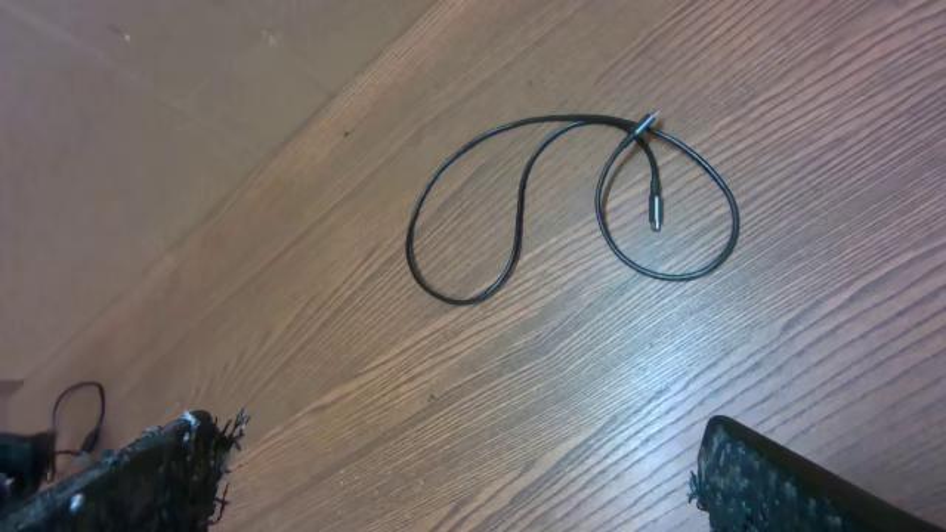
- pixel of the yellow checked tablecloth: Can't see any yellow checked tablecloth
- plug pixel: x=652, y=207
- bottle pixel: Not in view
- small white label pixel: No small white label in view
